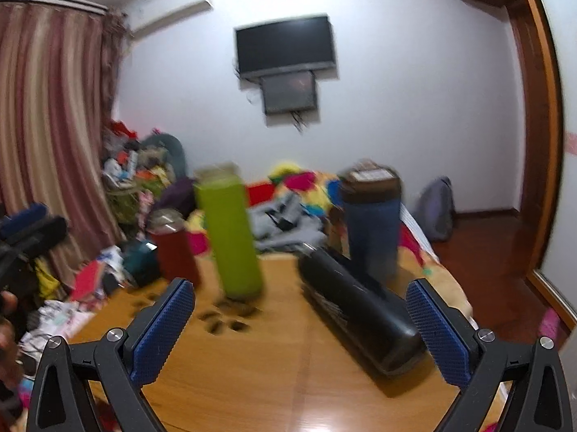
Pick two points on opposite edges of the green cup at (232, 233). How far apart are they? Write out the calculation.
Physical span ≈ 5.7 cm
Opposite edges: (208, 239), (251, 230)
Span in pixels = √((251 − 208)² + (239 − 230)²) = 44 px
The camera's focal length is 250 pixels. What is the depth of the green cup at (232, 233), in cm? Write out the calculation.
Depth = focal length × physical span / span in pixels = 250 × 5.7 / 44 = 32.4 cm
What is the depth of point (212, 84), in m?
1.784
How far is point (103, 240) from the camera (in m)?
1.580
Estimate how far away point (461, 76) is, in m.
1.512
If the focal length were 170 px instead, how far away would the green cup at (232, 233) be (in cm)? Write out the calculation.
Depth = focal length × physical span / span in pixels = 170 × 5.7 / 44 = 22.0 cm
